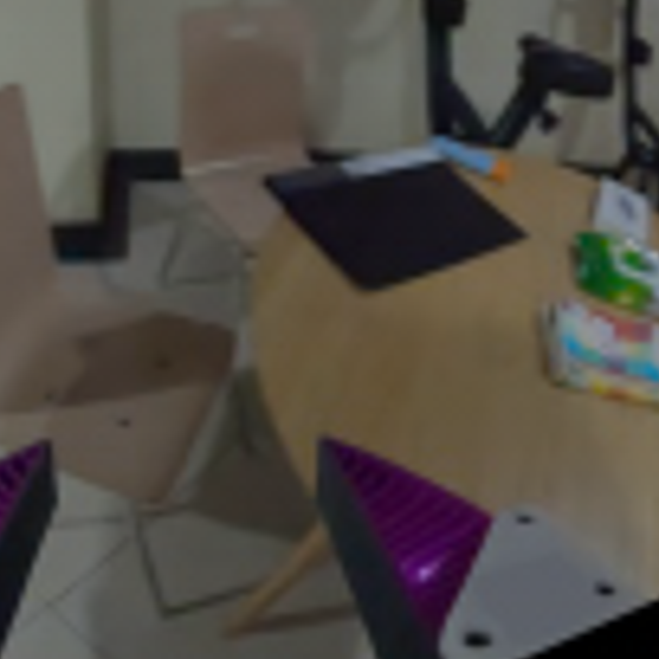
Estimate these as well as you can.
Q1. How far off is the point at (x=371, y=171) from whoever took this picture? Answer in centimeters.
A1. Close to 82.9 centimeters.

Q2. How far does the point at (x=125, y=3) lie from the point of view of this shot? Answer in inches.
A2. The camera is 65.7 inches from the point at (x=125, y=3).

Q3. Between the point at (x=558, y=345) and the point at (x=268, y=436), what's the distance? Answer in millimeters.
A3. Looks like 950 millimeters.

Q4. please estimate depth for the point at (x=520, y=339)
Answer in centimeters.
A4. Roughly 64.2 centimeters.

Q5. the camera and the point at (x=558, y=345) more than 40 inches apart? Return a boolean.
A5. false

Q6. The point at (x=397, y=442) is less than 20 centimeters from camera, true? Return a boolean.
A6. false

